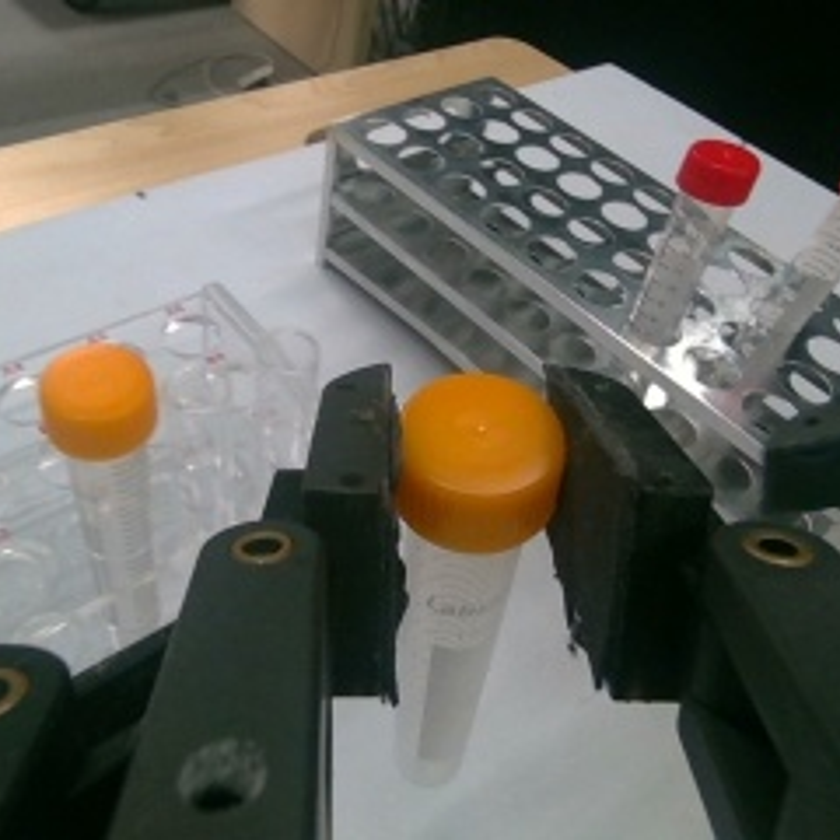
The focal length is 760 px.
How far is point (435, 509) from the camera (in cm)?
9.4
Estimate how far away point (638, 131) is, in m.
0.522
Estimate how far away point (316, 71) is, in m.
2.004
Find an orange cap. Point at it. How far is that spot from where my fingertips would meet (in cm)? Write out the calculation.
Where the fingertips would meet: pixel (459, 434), depth ≈ 11.2 cm
Orange cap: pixel (96, 376), depth ≈ 14.1 cm
Forward = object depth − fingertip depth = 14.1 − 11.2 = 2.9 cm
Right of the fingertips ≈ -6.5 cm
Down from the fingertips ≈ -1.0 cm
Total distance = √(forward² + right² + down²) = √(2.9² + (-6.5)² + (-1.0)²) = 7.2 cm
